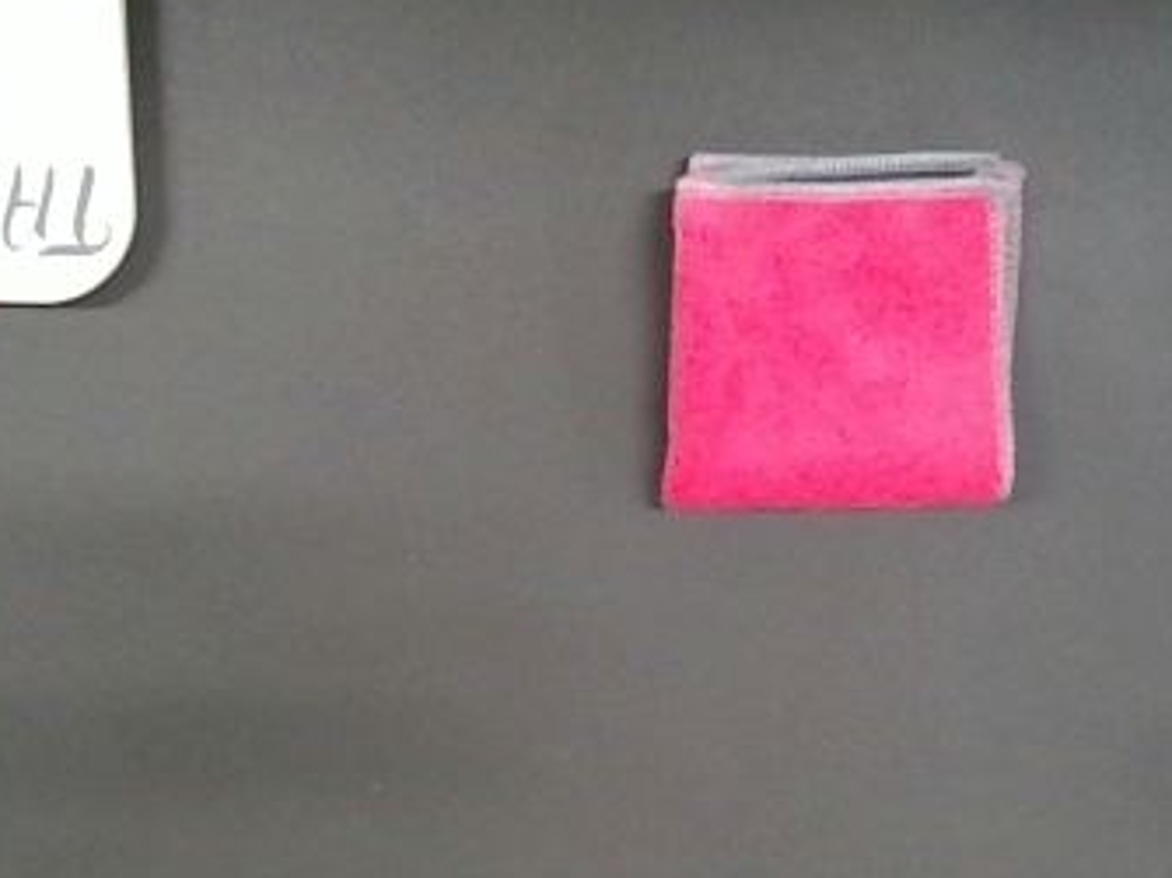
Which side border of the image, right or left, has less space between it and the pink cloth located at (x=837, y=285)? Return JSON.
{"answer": "right"}
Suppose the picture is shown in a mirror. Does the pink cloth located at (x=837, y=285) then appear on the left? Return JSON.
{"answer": "yes"}
